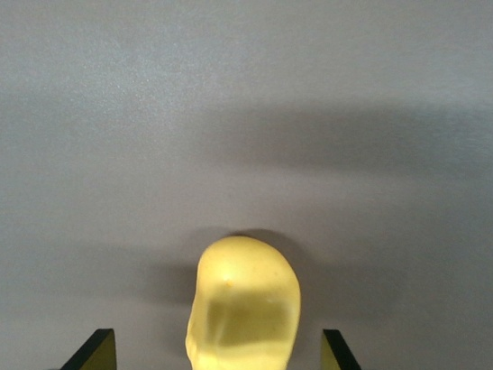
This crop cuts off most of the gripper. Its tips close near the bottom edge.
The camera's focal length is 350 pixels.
<question>Is the pale yellow lumpy potato within a radius of 0.03 metres around the gripper fingertips? Return a boolean.</question>
<answer>True</answer>
